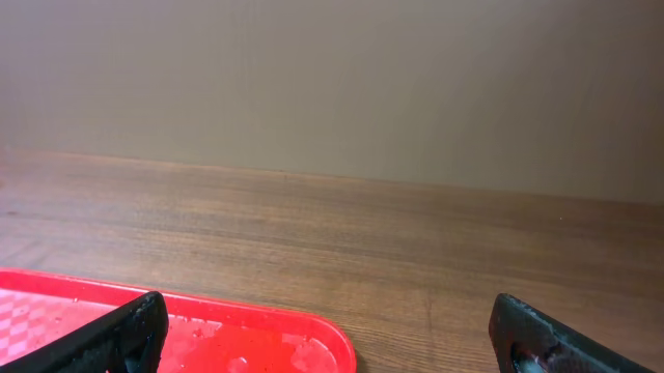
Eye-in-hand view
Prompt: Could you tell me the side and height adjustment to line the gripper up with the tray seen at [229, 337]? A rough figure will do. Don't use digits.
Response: eighty-nine millimetres left / one hundred seventy-five millimetres down

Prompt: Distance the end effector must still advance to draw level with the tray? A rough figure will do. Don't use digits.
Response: one hundred forty-two millimetres

